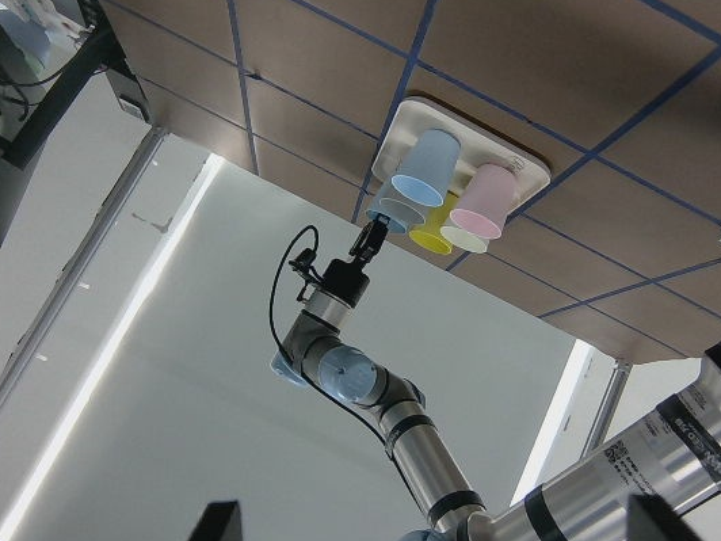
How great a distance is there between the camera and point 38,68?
4.048 ft

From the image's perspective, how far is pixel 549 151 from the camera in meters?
0.775

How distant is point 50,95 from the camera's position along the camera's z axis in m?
1.136

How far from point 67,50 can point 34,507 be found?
5.556 feet

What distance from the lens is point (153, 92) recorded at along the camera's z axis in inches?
49.05

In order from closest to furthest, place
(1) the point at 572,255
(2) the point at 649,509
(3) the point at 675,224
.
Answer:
(2) the point at 649,509, (3) the point at 675,224, (1) the point at 572,255

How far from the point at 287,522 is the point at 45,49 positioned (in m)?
1.772

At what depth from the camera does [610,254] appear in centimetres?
96.0

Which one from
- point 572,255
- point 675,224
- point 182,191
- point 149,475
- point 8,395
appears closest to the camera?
point 675,224

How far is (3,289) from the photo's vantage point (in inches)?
94.45

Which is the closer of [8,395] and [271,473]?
[8,395]

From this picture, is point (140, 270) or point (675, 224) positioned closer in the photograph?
point (675, 224)

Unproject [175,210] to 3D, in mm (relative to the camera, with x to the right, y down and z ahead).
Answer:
(-724, -233, 2507)

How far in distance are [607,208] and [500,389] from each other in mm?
1773

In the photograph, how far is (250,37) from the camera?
0.866 metres

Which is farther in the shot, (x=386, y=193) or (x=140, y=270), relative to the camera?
(x=140, y=270)

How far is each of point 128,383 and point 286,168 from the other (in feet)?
4.764

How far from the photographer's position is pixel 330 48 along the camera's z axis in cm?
79.5

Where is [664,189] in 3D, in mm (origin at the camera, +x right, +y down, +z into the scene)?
(358, -96, 732)

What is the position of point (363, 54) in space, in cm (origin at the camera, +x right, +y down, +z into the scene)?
(0.4, -26.2, 77.5)

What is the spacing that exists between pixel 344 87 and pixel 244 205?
173.1 cm

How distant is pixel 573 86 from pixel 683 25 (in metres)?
0.142

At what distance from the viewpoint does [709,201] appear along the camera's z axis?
712 millimetres
